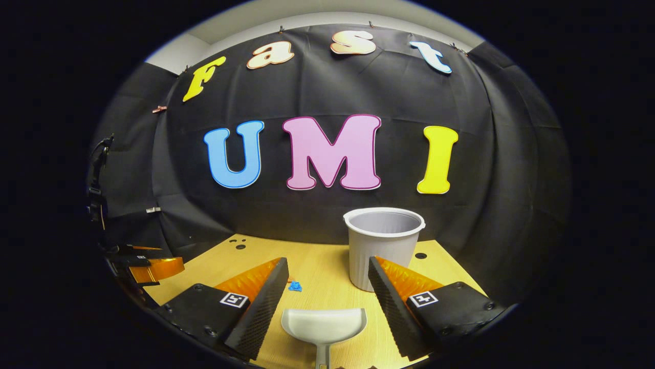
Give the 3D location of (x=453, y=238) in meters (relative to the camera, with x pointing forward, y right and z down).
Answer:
(0.616, 0.638, 0.285)

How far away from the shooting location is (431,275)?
0.406m

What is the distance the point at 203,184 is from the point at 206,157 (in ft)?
0.522

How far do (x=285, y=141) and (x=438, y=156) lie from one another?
0.620 m

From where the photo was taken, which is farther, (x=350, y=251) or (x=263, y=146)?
(x=263, y=146)

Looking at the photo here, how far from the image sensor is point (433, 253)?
0.541 metres

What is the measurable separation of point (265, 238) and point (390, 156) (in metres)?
0.701

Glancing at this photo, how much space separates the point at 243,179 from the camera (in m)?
0.630

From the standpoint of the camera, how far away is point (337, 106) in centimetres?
55.1

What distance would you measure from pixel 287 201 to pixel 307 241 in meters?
0.235

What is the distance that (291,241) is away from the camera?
2.392 feet

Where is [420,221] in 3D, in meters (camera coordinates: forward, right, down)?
(0.381, 0.248, 0.100)

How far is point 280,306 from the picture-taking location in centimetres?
32.8

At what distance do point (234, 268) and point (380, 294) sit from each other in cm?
61.5

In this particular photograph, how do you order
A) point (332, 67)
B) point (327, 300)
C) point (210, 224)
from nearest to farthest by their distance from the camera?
point (327, 300) → point (332, 67) → point (210, 224)

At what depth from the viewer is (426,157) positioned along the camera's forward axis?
556mm

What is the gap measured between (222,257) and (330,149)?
68.7 cm

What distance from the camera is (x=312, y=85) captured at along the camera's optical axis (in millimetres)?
537

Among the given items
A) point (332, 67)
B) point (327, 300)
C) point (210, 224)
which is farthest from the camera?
point (210, 224)

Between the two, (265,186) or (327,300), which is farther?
(265,186)

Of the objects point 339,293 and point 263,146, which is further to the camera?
point 263,146

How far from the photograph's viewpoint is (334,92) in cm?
53.8

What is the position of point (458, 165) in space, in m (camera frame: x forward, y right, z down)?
(0.538, 0.567, -0.112)
